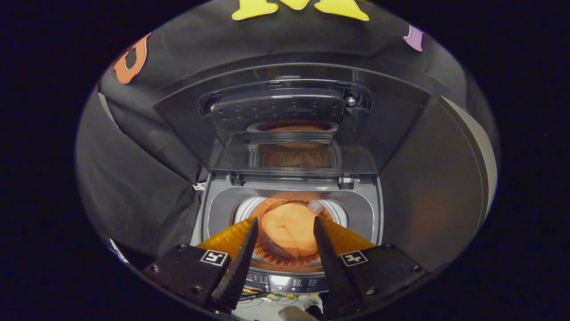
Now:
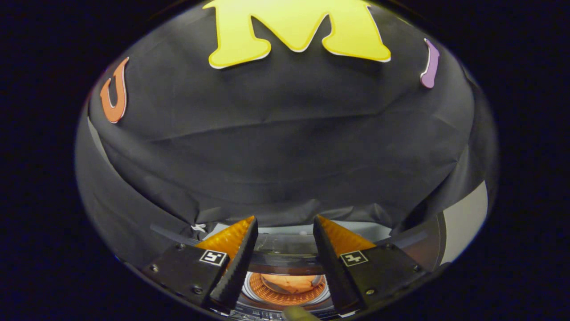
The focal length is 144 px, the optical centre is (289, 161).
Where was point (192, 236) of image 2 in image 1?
[194, 199]
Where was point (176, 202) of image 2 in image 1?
[178, 157]
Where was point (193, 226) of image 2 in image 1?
[195, 185]
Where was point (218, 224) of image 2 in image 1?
[220, 181]
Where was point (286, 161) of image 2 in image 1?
hidden
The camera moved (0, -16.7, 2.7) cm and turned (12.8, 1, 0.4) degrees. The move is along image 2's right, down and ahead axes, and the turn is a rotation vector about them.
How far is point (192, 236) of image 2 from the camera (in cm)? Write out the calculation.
In image 1: (194, 199)
Lens distortion: too large to triangulate
Depth ≈ 86.3 cm
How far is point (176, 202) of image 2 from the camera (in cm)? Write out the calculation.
In image 1: (178, 157)
Lens distortion: too large to triangulate
Depth ≈ 66.3 cm
